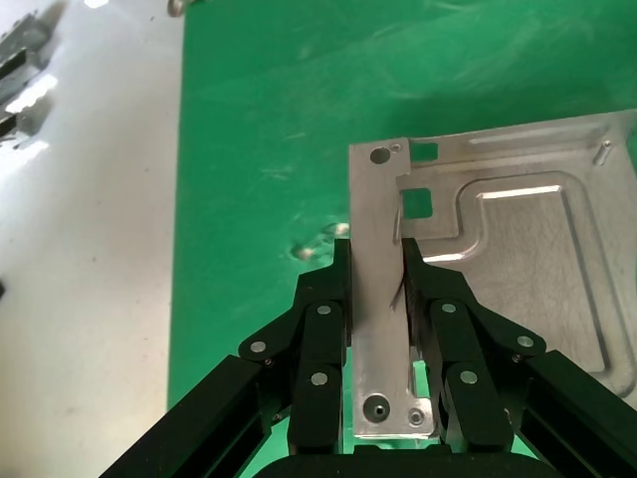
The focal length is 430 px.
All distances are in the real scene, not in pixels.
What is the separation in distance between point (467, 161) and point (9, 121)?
466mm

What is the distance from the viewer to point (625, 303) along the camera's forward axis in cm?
15.3

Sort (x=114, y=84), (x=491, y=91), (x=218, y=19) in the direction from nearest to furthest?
(x=491, y=91) → (x=218, y=19) → (x=114, y=84)

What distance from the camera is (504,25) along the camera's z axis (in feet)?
0.646

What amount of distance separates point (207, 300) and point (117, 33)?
346 millimetres

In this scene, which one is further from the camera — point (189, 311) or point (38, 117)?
point (38, 117)

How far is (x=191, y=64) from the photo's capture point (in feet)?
0.891

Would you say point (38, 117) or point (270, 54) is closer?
point (270, 54)

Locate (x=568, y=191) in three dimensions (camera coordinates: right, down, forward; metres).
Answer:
(0.102, -0.019, 0.169)

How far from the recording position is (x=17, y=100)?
0.469 m

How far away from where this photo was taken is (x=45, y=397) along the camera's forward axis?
367 millimetres

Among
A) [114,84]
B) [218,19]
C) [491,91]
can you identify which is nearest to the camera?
[491,91]

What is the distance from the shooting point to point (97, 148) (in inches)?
16.09

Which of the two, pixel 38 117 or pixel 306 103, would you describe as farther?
pixel 38 117

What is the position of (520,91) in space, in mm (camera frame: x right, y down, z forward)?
(90, -66, 187)

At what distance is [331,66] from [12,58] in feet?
1.342

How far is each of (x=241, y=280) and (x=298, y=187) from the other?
2.16 inches

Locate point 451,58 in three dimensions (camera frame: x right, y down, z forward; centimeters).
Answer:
(6.4, -8.6, 20.3)

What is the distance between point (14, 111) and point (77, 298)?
22.8 cm

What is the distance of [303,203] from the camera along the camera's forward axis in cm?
21.7

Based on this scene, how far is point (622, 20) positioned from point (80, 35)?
48.3cm

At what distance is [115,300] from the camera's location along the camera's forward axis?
0.360m

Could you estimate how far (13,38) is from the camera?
48.1 centimetres
